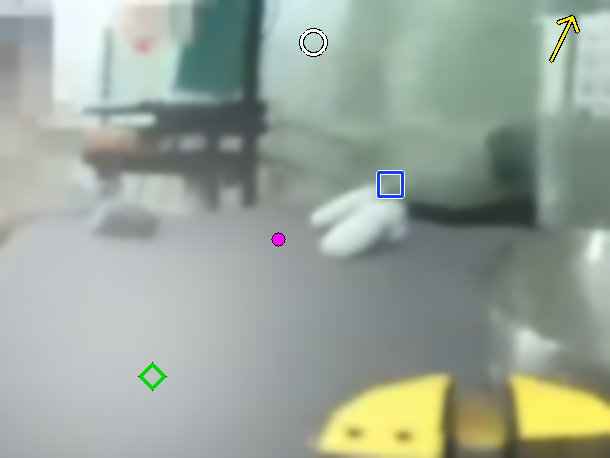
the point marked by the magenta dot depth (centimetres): 62.0
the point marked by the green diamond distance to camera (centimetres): 29.6
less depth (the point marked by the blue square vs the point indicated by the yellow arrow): point indicated by the yellow arrow
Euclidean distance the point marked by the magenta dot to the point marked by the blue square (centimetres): 49.8
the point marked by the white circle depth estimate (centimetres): 138.0
